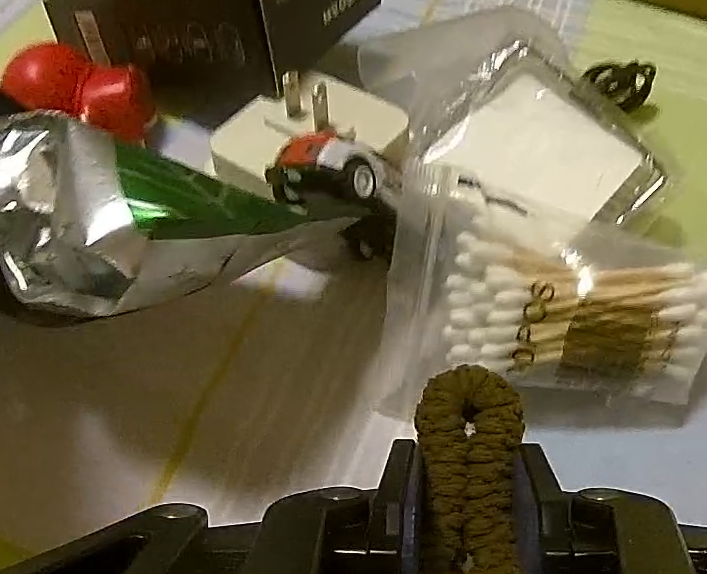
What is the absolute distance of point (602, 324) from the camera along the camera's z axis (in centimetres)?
17.5

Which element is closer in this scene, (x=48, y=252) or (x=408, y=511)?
(x=408, y=511)

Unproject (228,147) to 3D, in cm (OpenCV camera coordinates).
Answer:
(-4.1, -4.5, 23.9)

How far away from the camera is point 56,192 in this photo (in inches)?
5.51

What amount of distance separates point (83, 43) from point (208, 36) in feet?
0.243

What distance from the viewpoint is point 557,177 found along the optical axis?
18.8 centimetres

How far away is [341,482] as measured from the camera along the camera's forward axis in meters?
0.200

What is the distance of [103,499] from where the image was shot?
0.655ft

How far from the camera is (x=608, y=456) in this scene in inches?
7.83

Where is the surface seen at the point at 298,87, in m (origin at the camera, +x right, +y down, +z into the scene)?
(-0.020, -0.068, 0.250)

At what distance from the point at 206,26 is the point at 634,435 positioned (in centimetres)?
19.3

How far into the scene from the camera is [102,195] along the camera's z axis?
0.140 meters

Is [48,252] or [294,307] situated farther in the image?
[294,307]

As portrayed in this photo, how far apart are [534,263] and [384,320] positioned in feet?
0.217

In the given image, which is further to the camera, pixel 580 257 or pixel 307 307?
pixel 307 307

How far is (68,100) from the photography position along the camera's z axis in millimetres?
256

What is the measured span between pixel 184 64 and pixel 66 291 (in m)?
0.151

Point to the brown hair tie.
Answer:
[471, 496]
